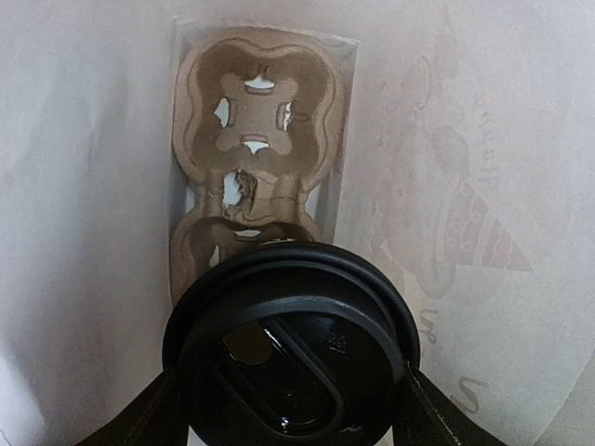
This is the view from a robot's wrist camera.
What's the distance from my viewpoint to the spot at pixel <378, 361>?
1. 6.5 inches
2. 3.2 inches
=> 2.
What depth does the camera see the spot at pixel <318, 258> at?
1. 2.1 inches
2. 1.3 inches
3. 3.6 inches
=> 3.
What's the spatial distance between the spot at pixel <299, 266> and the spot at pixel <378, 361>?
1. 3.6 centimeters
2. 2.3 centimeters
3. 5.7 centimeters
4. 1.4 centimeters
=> 1.
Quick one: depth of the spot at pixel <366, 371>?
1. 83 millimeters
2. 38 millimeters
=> 1.
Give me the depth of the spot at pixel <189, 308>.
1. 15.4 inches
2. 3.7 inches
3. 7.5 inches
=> 2.
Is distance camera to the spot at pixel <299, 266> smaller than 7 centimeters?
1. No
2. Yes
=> 1.
